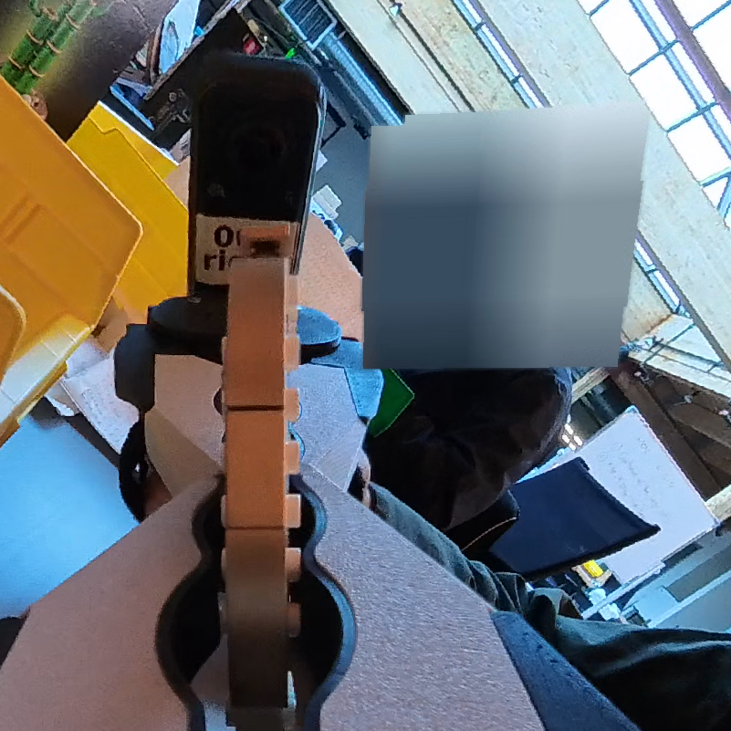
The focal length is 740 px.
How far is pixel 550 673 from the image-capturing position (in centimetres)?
8.4

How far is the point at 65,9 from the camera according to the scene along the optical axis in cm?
46.6

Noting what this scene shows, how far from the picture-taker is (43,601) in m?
0.088

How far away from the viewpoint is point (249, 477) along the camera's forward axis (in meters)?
0.094

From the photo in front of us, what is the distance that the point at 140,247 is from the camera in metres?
0.557

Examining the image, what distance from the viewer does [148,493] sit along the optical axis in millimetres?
244

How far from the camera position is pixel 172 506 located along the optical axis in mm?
113

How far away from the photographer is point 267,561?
0.303 feet

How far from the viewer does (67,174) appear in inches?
13.89
